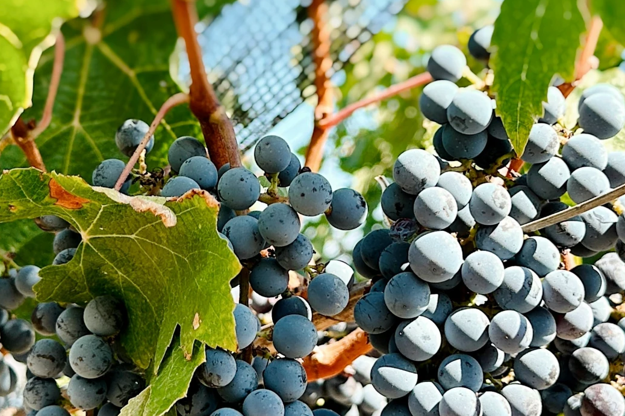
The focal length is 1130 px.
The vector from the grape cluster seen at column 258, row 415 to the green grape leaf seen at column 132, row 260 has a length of 61 mm.
